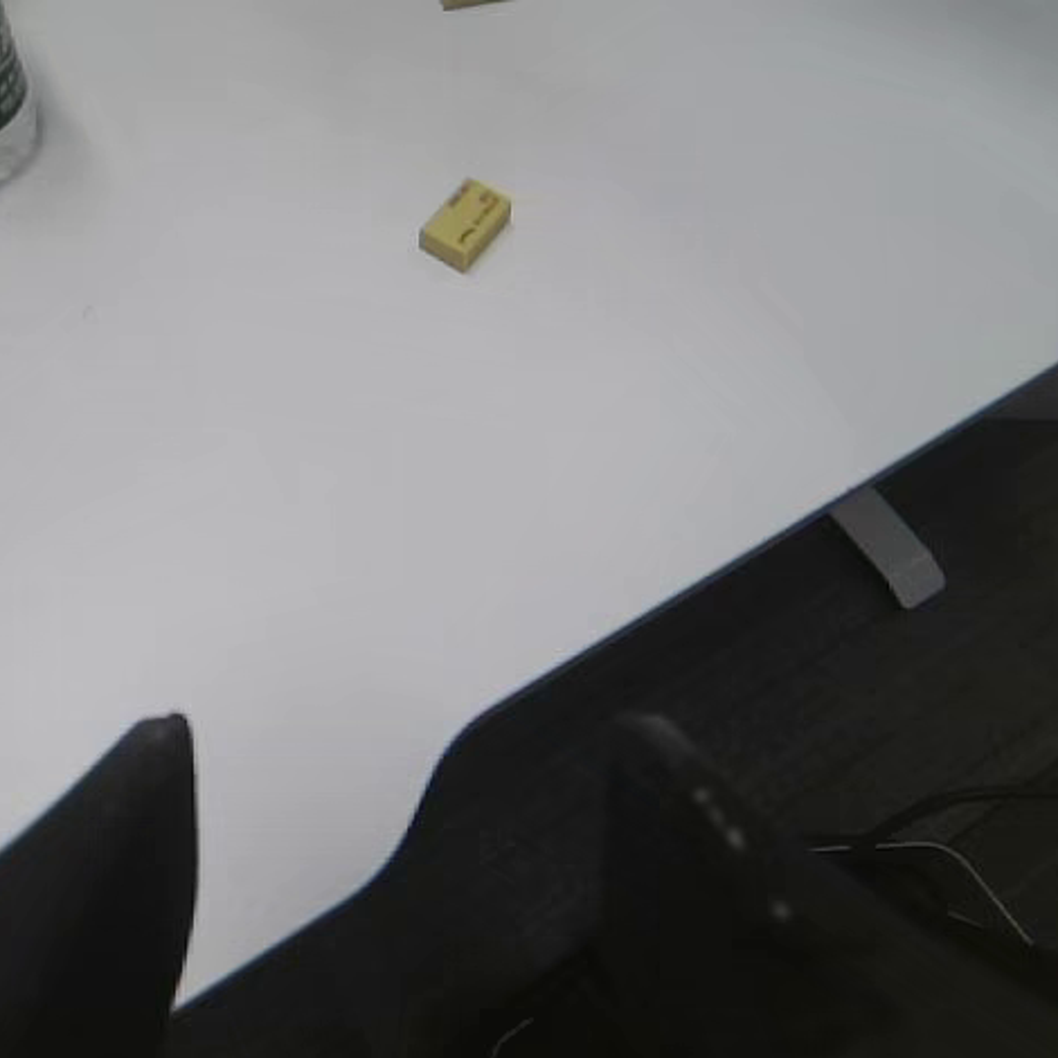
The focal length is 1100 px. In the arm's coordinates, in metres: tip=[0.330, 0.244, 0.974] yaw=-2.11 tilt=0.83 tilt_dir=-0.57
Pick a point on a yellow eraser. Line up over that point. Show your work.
Yellow eraser: pixel (473, 214)
Where the gripper would land: (338, 1022)
Gap right in the picture: about 0.038 m
Gap up in the picture: about 0.250 m
Picture right, in the arm's axes = (cos(yaw), sin(yaw)) = (cos(-2.11), sin(-2.11)) = (-0.513, -0.858)
Picture up, in the arm's axes = (-sin(yaw), cos(yaw)) = (0.858, -0.513)
Move = gap right * picture right + gap up * picture up = 0.038 * (-0.513, -0.858) + 0.250 * (0.858, -0.513) = (0.195, -0.161) m
New position = tip + move = (0.330, 0.244) + (0.195, -0.161) = (0.525, 0.083) m
Distance to move = sqrt(0.195^2 + (-0.161)^2) = 0.253 m
Lined up before moving (within 0.02 m)? 0.253 >= 0.02, so no
